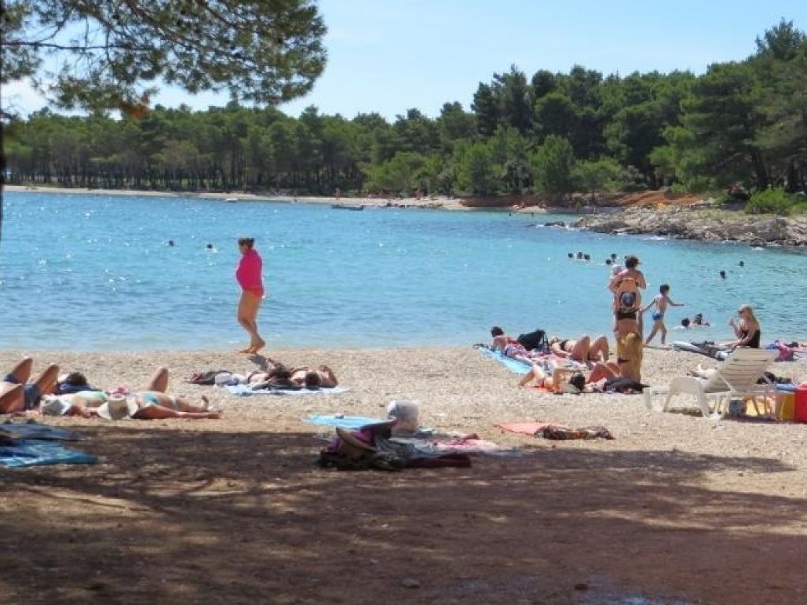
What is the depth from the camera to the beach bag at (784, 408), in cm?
1183.6
